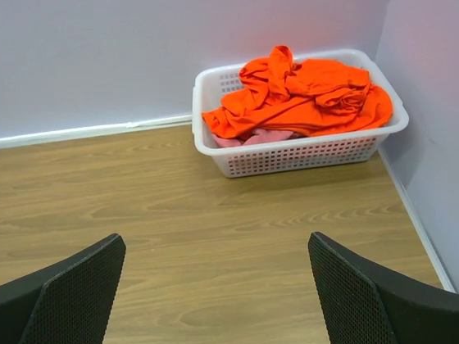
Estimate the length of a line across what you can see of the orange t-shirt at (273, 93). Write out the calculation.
Physical size ≈ 27.9 cm
Opposite edges: (220, 101), (371, 81)
Size in pixels = sqrt((371 - 220)^2 + (101 - 81)^2) = 152 px
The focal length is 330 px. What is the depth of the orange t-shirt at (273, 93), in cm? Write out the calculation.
Distance from the camera = focal length * physical size / size in pixels = 330 * 27.9 / 152 = 60.6 cm
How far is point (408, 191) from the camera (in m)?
0.615
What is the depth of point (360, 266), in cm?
10.1
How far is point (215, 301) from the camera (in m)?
0.469
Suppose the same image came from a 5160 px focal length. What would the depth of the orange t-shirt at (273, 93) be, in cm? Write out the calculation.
Distance from the camera = focal length * physical size / size in pixels = 5160 * 27.9 / 152 = 947.1 cm
